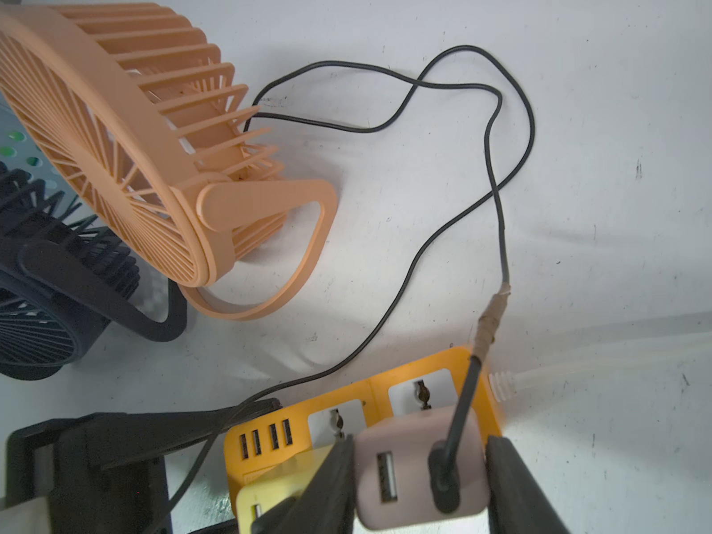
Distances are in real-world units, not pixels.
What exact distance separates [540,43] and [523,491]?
0.25 metres

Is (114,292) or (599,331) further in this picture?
(114,292)

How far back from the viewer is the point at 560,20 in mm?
195

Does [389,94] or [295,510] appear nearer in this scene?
[295,510]

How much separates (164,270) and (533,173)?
23.7 cm

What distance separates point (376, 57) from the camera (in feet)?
0.81

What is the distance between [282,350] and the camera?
22.2 cm

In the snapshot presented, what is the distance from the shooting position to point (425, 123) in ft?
0.72

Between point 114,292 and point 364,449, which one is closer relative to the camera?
point 364,449

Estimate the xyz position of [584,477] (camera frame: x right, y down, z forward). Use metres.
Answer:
(0.116, 0.100, 0.134)

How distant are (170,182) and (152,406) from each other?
199 mm

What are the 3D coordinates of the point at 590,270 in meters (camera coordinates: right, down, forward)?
(0.135, 0.002, 0.155)

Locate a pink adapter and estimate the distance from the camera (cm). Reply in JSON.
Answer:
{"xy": [412, 435], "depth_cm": 7.6}

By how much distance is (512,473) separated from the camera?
0.06 m

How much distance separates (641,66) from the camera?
168 mm

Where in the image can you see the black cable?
(498,182)

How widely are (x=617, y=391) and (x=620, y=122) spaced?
0.15m

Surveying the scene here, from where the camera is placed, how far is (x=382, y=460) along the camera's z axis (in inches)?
3.04

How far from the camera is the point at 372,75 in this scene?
0.807 feet
